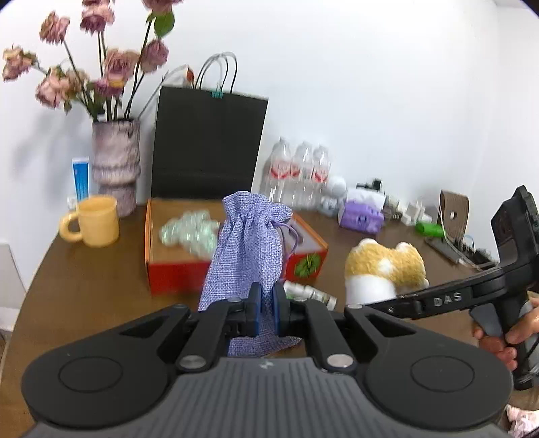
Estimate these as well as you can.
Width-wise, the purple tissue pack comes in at 0.088m.
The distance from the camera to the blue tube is 0.471m.
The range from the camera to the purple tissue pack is 0.748m.
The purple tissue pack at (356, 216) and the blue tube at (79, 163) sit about 0.790m from each other.
